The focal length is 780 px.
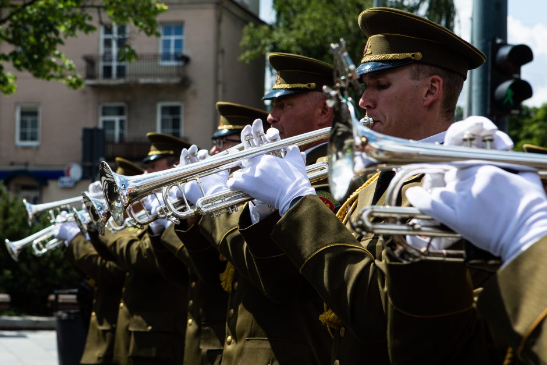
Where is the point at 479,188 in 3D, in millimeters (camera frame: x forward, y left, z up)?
(1620, -428, -13)

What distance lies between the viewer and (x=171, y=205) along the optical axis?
144 inches

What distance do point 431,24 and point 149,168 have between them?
177 inches

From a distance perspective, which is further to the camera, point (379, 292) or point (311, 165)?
point (311, 165)

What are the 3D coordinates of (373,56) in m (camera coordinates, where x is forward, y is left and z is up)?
(2.62, -0.34, 0.43)

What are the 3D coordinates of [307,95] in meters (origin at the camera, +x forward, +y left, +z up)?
(4.06, -0.18, 0.45)

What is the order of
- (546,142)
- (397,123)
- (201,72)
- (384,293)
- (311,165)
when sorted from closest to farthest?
1. (384,293)
2. (397,123)
3. (311,165)
4. (201,72)
5. (546,142)

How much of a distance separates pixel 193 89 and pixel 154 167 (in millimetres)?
19398

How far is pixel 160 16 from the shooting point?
26094mm

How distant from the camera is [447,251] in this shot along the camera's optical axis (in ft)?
5.72

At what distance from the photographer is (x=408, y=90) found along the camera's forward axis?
259 cm

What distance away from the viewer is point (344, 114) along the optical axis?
180cm

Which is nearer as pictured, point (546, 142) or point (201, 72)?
point (201, 72)

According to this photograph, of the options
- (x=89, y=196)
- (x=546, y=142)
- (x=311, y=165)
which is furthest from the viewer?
(x=546, y=142)

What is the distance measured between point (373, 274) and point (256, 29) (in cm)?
2203

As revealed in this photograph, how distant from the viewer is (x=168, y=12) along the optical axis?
25703mm

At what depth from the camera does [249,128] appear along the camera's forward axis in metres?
3.14

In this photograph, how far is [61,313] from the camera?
746 cm

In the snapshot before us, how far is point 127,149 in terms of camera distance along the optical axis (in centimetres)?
2570

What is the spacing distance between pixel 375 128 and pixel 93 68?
24630 millimetres

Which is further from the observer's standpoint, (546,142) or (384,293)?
(546,142)

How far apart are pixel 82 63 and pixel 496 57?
72.8 feet

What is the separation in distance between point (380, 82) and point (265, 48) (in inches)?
821
